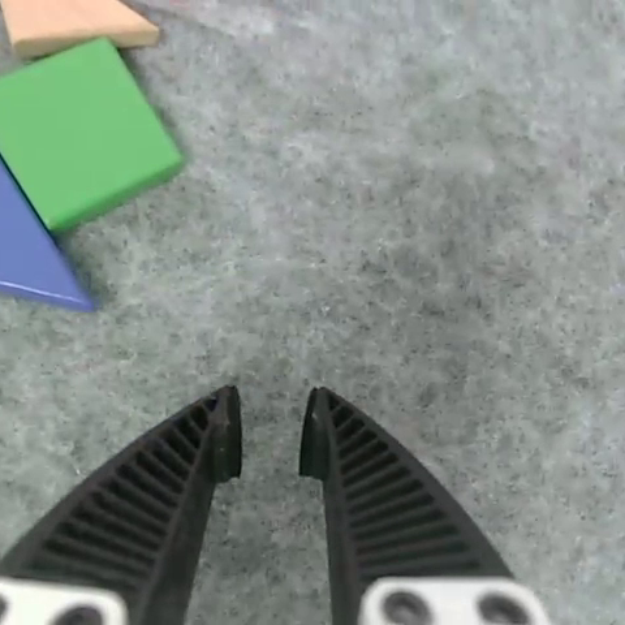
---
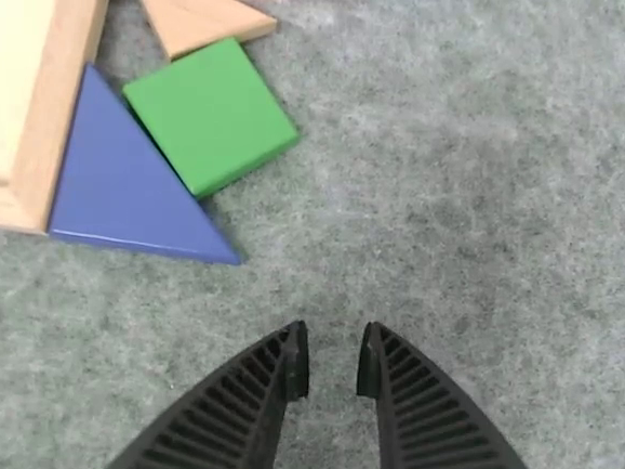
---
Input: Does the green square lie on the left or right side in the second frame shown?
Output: left
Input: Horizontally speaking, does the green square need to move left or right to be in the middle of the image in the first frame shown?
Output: right
